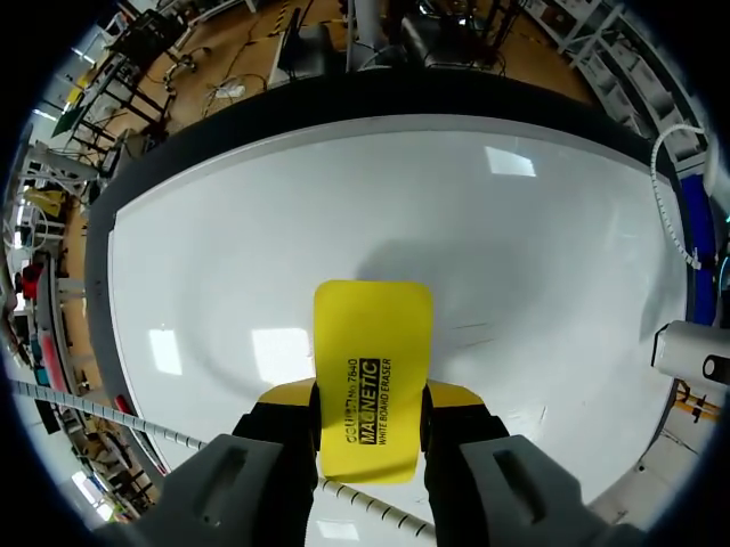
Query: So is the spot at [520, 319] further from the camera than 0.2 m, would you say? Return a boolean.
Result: false
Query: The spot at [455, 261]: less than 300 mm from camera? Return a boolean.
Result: true
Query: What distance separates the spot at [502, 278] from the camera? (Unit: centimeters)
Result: 14.2 cm
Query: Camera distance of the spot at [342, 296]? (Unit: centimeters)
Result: 9.3 cm
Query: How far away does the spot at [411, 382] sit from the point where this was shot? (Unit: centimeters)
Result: 9.0 cm
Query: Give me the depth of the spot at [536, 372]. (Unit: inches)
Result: 5.5 in
